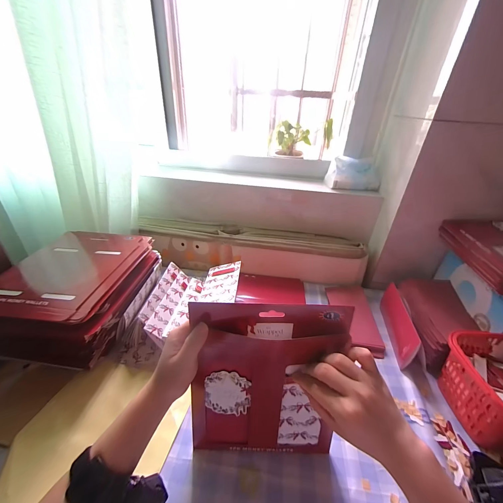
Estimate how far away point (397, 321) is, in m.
0.508
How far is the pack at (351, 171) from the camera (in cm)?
68.8
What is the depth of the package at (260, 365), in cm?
31.8
